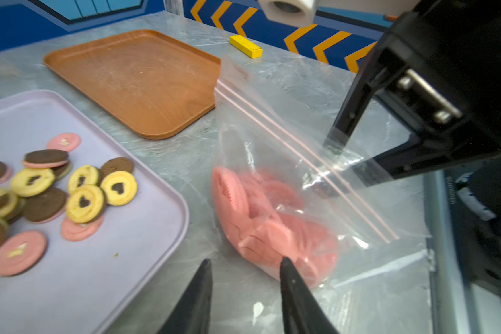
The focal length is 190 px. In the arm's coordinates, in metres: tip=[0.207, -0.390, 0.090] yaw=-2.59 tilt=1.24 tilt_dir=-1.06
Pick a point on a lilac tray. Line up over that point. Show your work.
Lilac tray: at (70, 296)
Going straight down, the gripper lands at: (236, 300)
Error right in the picture ≈ -0.120 m
Error up in the picture ≈ 0.000 m
Picture right, in the arm's axes = (cos(yaw), sin(yaw)) = (cos(-2.59), sin(-2.59)) = (-0.852, -0.524)
Picture up, in the arm's axes = (-sin(yaw), cos(yaw)) = (0.524, -0.852)
Move = error right · picture right + error up · picture up = -0.120 · (-0.852, -0.524) + 0.000 · (0.524, -0.852) = (0.102, 0.063) m
New position = tip + move = (0.207, -0.390) + (0.102, 0.063) = (0.309, -0.327) m
Distance to move = √(0.102² + 0.063²) = 0.120 m
Lined up before the move (within 0.02 m)? 0.120 ≥ 0.02, so no
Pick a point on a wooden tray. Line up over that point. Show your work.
Wooden tray: at (145, 75)
Going straight down, the gripper lands at: (236, 300)
Error right in the picture ≈ -0.169 m
Error up in the picture ≈ 0.300 m
Picture right, in the arm's axes = (cos(yaw), sin(yaw)) = (cos(-2.59), sin(-2.59)) = (-0.852, -0.524)
Picture up, in the arm's axes = (-sin(yaw), cos(yaw)) = (0.524, -0.852)
Move = error right · picture right + error up · picture up = -0.169 · (-0.852, -0.524) + 0.300 · (0.524, -0.852) = (0.301, -0.167) m
New position = tip + move = (0.207, -0.390) + (0.301, -0.167) = (0.508, -0.557) m
Distance to move = √(0.301² + (-0.167)²) = 0.344 m
Lined up before the move (within 0.02 m)? 0.344 ≥ 0.02, so no
